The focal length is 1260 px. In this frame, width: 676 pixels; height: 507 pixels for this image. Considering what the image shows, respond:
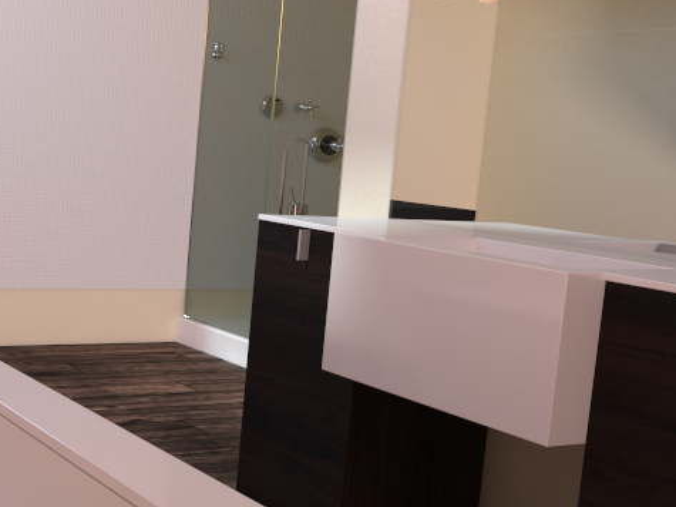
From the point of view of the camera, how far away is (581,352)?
1.93 metres

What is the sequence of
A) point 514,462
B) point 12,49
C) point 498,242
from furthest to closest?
point 12,49
point 514,462
point 498,242

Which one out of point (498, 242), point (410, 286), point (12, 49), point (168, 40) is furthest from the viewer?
point (168, 40)

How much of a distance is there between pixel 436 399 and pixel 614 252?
50 centimetres

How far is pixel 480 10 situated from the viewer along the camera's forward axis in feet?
9.02

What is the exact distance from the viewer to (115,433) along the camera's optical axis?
4.86 feet

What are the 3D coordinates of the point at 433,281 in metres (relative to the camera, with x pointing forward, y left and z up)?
(2.15, -0.16, -0.05)

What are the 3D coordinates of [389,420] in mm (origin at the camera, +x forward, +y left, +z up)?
(2542, -102, -337)

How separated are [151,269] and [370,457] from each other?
11.8 feet

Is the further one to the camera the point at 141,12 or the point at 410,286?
the point at 141,12

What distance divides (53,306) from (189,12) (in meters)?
1.52

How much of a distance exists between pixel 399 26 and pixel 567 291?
1275mm

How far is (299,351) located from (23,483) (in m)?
1.17

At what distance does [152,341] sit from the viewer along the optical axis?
605 cm

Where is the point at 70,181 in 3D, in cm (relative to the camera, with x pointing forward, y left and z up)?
(569, 122, 33)

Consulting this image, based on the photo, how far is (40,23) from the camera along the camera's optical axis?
553 cm

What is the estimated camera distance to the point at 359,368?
2.32m

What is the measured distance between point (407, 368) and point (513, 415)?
0.89 feet

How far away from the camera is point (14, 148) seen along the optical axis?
5.53 m

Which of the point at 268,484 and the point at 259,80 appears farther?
the point at 259,80

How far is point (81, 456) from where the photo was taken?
1367 millimetres

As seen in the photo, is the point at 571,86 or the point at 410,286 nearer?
the point at 410,286

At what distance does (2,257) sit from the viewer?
5.56 metres
